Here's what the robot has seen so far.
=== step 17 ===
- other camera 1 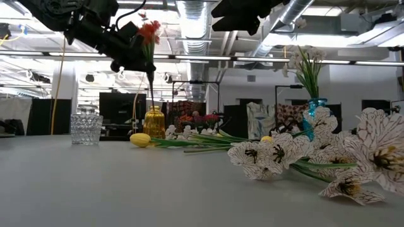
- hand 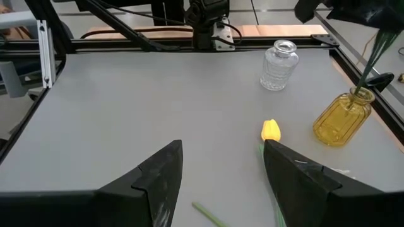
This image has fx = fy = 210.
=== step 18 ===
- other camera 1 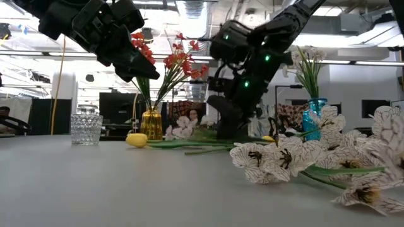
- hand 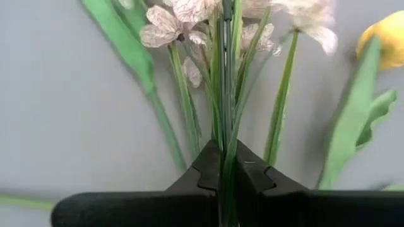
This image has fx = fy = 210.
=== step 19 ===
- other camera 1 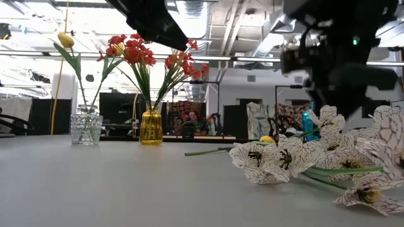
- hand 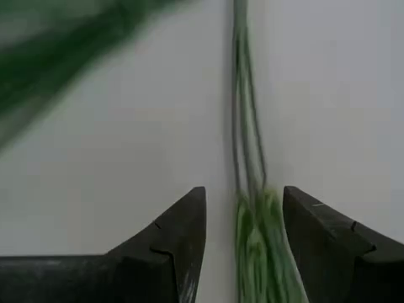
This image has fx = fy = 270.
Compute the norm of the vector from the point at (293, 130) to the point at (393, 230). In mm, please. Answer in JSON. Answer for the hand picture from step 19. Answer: {"estimate_mm": 91}
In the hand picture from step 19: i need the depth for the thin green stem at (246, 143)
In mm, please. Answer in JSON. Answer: {"estimate_mm": 142}
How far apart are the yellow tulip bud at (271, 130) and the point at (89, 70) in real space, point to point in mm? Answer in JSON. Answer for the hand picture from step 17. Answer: {"estimate_mm": 459}
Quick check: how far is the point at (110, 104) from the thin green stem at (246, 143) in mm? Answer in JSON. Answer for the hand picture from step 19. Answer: {"estimate_mm": 70}
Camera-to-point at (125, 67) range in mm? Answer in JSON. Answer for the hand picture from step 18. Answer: {"estimate_mm": 140}
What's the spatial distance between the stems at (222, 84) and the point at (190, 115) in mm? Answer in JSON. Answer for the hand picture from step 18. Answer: {"estimate_mm": 32}
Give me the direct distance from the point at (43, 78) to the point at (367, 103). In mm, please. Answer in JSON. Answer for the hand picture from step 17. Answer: {"estimate_mm": 661}
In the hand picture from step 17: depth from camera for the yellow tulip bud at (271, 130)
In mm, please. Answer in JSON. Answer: {"estimate_mm": 367}
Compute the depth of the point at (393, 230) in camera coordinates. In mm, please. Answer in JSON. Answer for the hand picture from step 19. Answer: {"estimate_mm": 158}
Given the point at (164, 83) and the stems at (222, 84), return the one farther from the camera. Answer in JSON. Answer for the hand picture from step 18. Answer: {"estimate": "point at (164, 83)"}
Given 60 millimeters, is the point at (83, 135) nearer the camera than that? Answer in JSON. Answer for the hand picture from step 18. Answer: {"estimate": false}
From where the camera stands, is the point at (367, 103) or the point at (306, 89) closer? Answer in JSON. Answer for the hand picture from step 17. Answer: {"estimate": "point at (367, 103)"}
